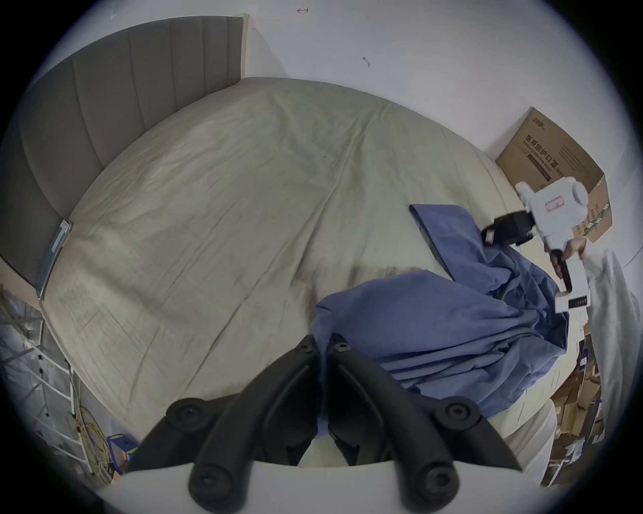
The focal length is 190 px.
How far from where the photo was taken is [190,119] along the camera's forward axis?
0.315 m

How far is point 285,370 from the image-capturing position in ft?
0.234

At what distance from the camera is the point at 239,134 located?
0.944ft

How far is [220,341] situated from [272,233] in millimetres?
119

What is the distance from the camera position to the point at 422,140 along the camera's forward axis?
44.1 cm

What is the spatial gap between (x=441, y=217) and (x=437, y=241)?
0.169 feet

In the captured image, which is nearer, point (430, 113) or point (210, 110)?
point (210, 110)

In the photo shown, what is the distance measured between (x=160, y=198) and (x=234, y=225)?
13.5cm

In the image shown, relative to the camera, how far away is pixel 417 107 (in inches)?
26.30

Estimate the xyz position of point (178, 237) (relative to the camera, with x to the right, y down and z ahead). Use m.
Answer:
(-0.159, -0.023, 0.173)

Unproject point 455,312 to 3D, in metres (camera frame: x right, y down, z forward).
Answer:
(0.153, 0.062, 0.178)

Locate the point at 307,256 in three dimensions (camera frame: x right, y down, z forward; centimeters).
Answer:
(-1.4, -0.1, 19.2)

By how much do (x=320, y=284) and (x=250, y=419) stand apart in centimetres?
14.2

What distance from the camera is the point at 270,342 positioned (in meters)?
0.146

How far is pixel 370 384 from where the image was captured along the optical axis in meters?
0.061

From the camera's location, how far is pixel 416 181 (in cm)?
30.6

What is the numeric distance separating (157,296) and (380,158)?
39.4 cm

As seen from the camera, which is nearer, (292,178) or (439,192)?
(292,178)

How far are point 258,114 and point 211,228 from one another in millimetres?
340

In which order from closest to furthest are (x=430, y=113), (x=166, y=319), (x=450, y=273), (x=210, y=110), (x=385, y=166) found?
(x=166, y=319), (x=450, y=273), (x=385, y=166), (x=210, y=110), (x=430, y=113)

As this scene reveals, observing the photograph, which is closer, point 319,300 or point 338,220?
point 319,300

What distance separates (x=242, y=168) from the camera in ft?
0.786

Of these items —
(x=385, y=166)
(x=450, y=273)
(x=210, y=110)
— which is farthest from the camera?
(x=210, y=110)
